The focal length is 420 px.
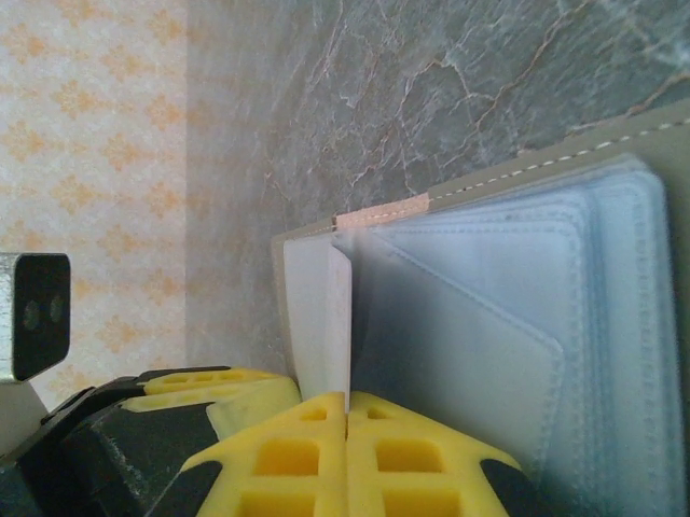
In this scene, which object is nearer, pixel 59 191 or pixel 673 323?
pixel 673 323

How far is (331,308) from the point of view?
0.451 ft

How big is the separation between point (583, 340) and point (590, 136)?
0.102 feet

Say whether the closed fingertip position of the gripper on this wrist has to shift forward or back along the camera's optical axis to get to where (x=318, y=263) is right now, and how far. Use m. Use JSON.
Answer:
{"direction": "forward", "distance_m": 0.055}

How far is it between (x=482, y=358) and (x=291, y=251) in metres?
0.108

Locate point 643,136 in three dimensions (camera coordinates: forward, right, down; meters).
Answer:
(0.058, 0.041, -0.016)

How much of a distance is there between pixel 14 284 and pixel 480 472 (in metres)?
0.149

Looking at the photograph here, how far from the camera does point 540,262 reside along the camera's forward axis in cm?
6.9

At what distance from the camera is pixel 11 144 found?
1.944 feet

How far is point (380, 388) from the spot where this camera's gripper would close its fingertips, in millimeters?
23

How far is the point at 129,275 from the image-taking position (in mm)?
656

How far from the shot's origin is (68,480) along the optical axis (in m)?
0.134

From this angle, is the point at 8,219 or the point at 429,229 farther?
the point at 8,219

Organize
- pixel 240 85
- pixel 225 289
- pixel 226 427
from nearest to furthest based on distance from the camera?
pixel 226 427
pixel 240 85
pixel 225 289

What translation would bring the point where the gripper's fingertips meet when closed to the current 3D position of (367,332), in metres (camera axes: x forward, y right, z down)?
(0.029, 0.005, -0.013)

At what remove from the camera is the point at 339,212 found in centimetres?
14.6

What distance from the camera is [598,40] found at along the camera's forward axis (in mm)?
63

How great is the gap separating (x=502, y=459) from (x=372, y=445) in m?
0.020

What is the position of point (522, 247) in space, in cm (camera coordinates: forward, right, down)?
(7.3, 3.0, -0.1)

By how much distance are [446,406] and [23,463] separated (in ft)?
0.398

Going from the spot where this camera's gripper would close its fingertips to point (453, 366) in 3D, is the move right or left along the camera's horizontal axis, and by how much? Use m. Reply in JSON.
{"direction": "right", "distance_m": 0.022}

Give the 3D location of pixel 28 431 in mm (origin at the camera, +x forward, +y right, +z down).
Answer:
(139, -107, 59)

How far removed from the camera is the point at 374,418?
3.18 inches

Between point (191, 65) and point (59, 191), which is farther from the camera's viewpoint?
point (59, 191)

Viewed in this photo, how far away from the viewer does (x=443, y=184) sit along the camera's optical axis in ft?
0.315

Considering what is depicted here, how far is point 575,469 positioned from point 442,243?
48mm

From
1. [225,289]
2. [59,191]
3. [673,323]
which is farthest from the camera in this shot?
[59,191]
